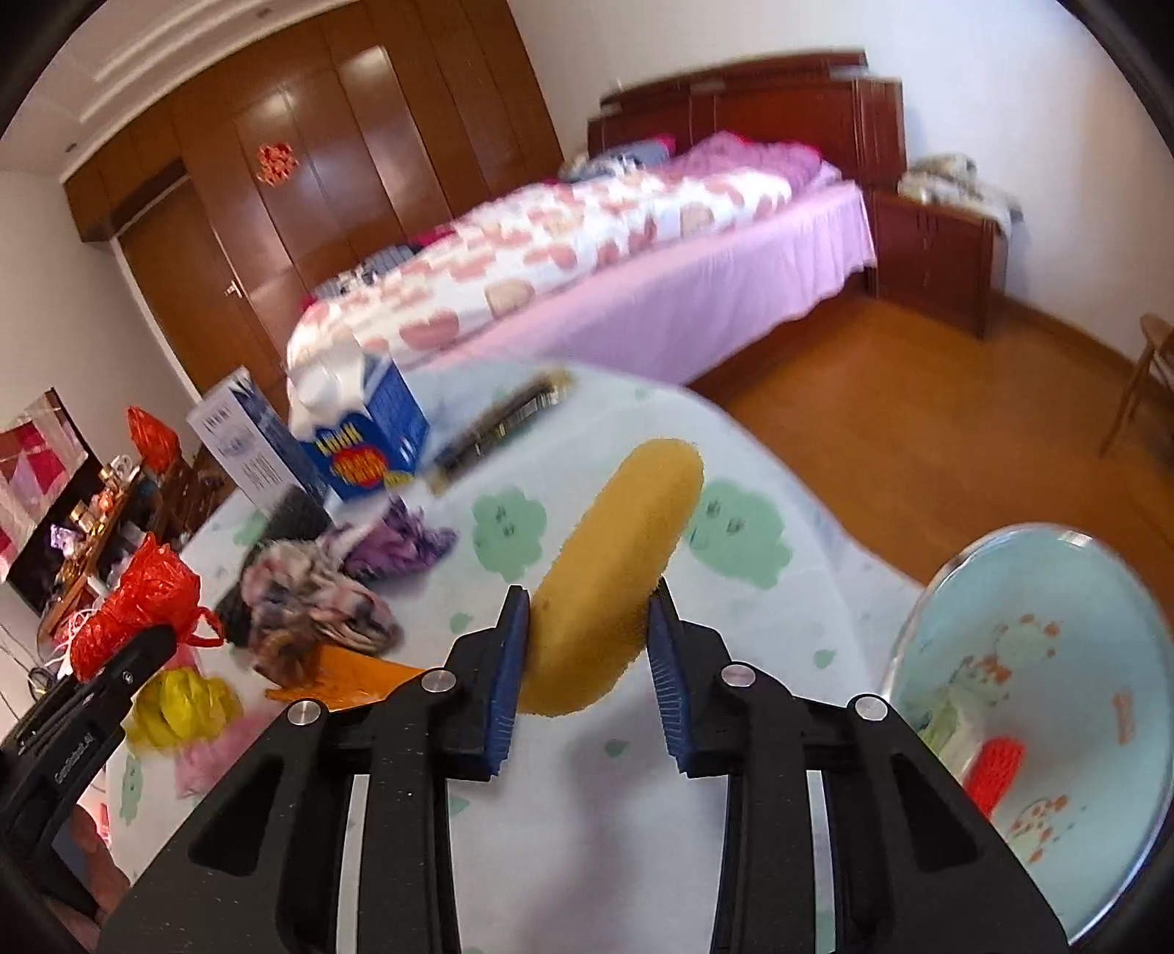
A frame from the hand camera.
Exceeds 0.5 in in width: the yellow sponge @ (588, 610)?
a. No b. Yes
b.
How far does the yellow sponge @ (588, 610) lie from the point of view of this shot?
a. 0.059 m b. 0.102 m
b.
